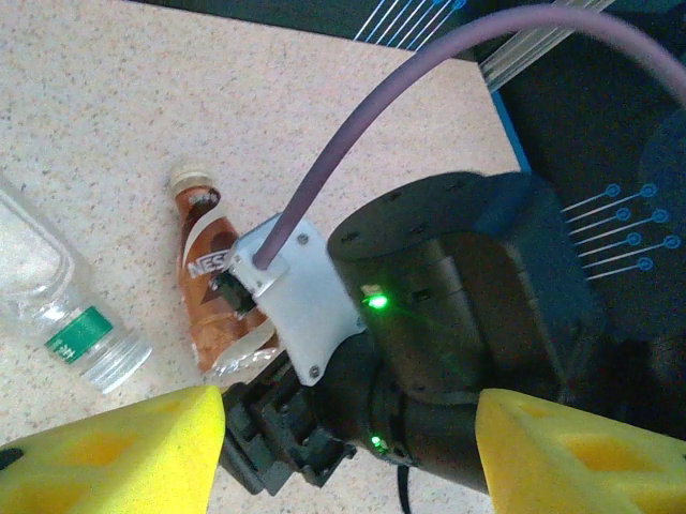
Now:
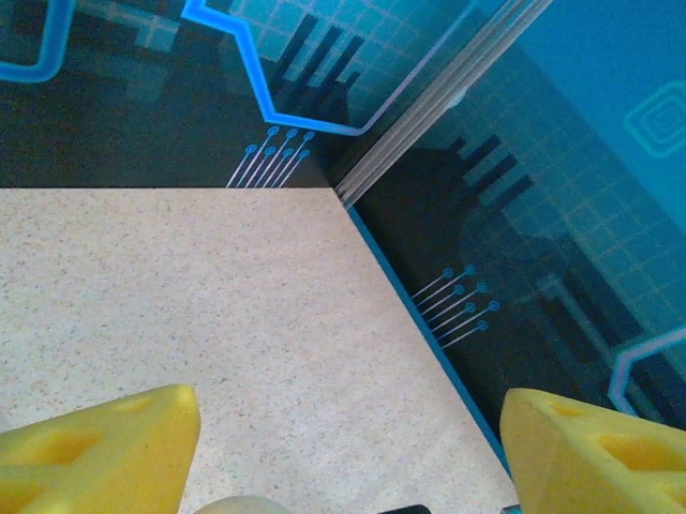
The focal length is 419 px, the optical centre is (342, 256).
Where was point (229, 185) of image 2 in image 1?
[358, 38]
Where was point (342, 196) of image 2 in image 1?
[487, 76]
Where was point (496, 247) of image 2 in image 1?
out of view
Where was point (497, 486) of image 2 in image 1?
hidden
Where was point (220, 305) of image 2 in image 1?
[334, 183]
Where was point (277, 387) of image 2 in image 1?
hidden
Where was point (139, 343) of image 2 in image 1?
[239, 211]
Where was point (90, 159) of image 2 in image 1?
out of view
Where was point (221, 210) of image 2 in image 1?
[345, 67]
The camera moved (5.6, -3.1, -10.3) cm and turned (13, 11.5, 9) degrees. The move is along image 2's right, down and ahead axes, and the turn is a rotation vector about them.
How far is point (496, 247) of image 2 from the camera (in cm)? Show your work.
Same point in image 1: out of view, so can't triangulate
Depth by eye ≈ 69.7 cm
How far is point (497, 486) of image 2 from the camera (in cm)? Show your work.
Same point in image 1: hidden, so can't triangulate
Depth by eye ≈ 65.4 cm
